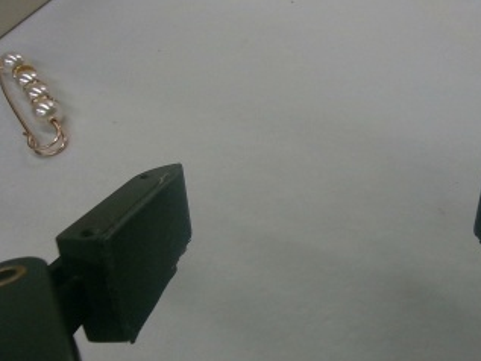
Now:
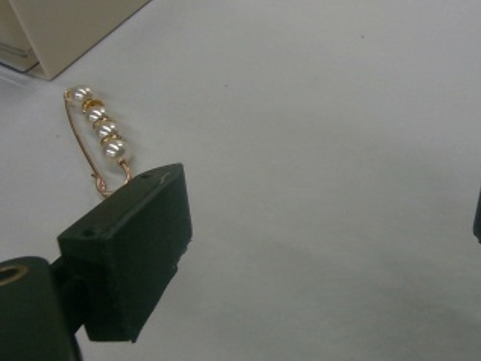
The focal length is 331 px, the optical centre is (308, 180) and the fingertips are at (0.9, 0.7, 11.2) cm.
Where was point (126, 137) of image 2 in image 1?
[58, 99]
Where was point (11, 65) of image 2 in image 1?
out of view
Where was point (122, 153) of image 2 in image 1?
[52, 112]
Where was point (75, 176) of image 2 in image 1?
[7, 136]
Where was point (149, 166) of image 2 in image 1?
[83, 127]
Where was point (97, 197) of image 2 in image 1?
[30, 154]
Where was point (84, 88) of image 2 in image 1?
[14, 55]
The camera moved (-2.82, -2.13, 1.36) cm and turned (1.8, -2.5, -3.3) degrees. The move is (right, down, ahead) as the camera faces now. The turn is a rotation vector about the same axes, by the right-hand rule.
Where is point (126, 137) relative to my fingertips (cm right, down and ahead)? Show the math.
In image 1: (58, 99)
Lens distortion: small
Corrected for the turn = (58, 99) rotated by (-1.8, 2.5, 3.3) degrees = (86, 99)
Disparity in x = 86 − 126 = -40 px
Pixels from centre = 86 − 308 = -222 px
Depth = (focal length × move right − pixels from centre × move ahead) ÷ disparity = (331 × (-2.82) − (-222) × 1.36) ÷ (-40) = (-933.42 − (-301.92)) ÷ (-40) = -631.5 ÷ (-40) = 15.8 cm
Right of the camera = (x − centre x) × depth ÷ focal length = (126 − 308) × 15.8 ÷ 331 = -8.7 cm
Down from the camera = (y − centre y) × depth ÷ focal length = (137 − 180) × 15.8 ÷ 331 = -2.1 cm
From the fingertips = (right, down, depth) − fingertips = (-8.7, -2.1, 15.8) − (0.9, 0.7, 11.2) = (-9.6, -2.8, 4.6) cm
Would closing now pinch that exact spot? no
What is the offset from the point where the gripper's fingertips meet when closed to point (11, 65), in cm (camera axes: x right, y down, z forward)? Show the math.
In image 1: out of view, so can't triangulate
Depth by eye ≈ 17.2 cm
Right of the camera ≈ -15.6 cm
Down from the camera ≈ -6.0 cm
From the fingertips = (right, down, depth) − fingertips = (-15.6, -6.0, 17.2) − (0.9, 0.7, 11.2) = (-16.5, -6.7, 6.0) cm
Would closing now pinch that exact spot? no
